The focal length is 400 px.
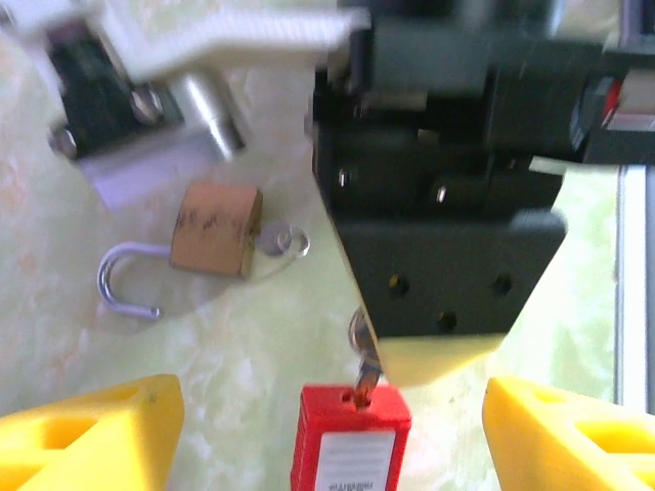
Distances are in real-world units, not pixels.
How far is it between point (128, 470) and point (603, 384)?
195 mm

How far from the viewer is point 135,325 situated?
0.696 feet

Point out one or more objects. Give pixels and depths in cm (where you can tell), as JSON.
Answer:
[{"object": "key", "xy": [364, 376]}, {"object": "brass padlock", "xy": [215, 227], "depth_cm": 20.5}, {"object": "red padlock", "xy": [348, 440], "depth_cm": 13.8}]

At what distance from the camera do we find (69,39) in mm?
79

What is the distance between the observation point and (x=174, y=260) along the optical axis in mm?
205

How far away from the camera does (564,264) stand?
19.8 centimetres

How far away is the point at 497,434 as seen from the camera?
8.6 centimetres

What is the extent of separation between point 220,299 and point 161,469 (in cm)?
13.1

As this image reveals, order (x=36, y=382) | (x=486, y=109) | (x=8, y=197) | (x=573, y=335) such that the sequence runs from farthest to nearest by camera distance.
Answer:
(x=8, y=197) > (x=36, y=382) > (x=573, y=335) > (x=486, y=109)

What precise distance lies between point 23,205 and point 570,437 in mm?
293

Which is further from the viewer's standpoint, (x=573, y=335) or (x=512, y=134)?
(x=573, y=335)

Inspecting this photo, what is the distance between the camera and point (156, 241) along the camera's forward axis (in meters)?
0.226

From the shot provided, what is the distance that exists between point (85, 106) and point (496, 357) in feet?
0.611

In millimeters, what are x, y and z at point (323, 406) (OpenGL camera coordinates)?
(-1, -57, -141)

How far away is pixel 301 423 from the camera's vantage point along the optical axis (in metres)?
0.146

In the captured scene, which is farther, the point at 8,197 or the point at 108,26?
the point at 8,197

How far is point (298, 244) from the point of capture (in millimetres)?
215

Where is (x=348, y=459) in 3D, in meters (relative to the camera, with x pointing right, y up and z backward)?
(0.007, -0.076, -0.141)
